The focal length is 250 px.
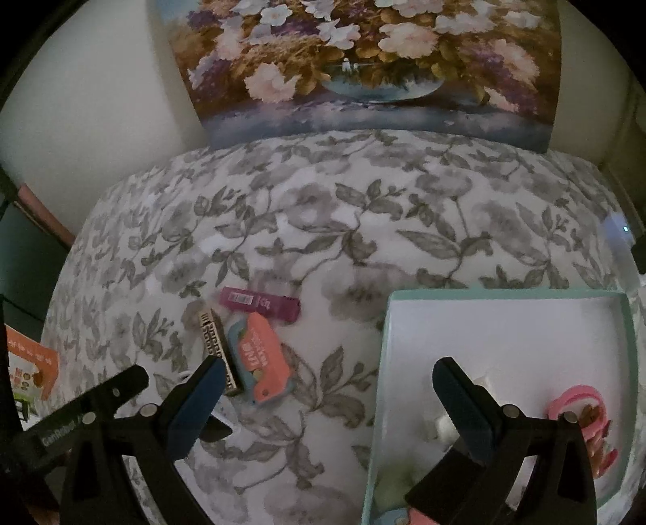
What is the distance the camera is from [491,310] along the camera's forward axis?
173mm

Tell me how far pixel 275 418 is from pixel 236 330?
78 mm

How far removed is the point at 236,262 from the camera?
249 millimetres

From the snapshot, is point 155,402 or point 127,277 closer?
point 155,402

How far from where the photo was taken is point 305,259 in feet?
0.763

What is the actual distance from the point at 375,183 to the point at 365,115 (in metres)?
0.138

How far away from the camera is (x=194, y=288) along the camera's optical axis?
246 millimetres

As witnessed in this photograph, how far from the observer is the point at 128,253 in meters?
0.309

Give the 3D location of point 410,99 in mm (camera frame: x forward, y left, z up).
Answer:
(261, -115, 258)

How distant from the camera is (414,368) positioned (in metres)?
0.172

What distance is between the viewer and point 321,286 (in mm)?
218

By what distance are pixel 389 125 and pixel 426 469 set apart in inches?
15.98

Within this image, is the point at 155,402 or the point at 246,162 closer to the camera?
the point at 155,402

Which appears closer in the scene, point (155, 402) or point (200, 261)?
point (155, 402)

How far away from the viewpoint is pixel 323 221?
0.248 metres

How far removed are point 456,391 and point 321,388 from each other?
12.1 cm

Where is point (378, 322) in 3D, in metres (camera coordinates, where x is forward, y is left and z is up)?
(0.196, -0.041, -0.030)

